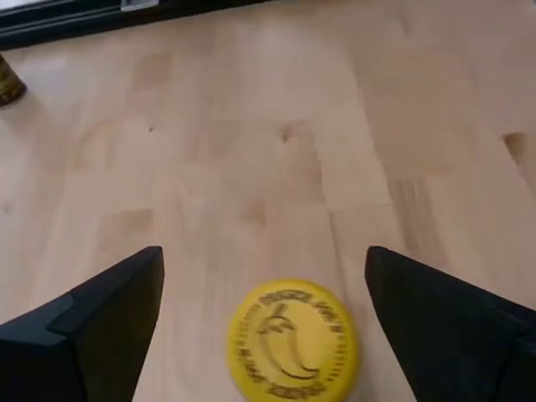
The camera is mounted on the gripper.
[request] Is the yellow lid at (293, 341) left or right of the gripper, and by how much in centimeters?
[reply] right: 1.2
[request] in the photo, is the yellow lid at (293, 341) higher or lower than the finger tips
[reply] lower
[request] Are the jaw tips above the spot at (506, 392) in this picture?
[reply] yes
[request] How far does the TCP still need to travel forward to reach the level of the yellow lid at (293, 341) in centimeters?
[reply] 0.7
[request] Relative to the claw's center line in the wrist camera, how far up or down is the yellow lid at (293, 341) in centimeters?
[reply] down: 3.3
